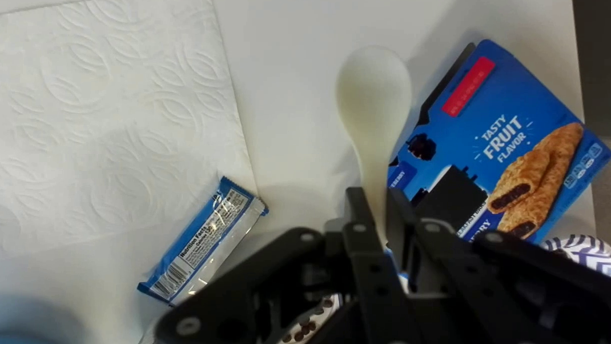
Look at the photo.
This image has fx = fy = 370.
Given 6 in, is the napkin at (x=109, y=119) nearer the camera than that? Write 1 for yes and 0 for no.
0
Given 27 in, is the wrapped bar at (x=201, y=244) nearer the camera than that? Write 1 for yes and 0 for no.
1
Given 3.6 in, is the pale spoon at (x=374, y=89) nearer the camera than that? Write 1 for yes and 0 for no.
0
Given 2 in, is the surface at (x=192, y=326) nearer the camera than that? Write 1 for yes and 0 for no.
0
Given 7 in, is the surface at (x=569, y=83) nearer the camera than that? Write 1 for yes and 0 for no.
0
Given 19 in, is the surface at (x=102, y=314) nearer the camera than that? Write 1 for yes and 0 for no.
1
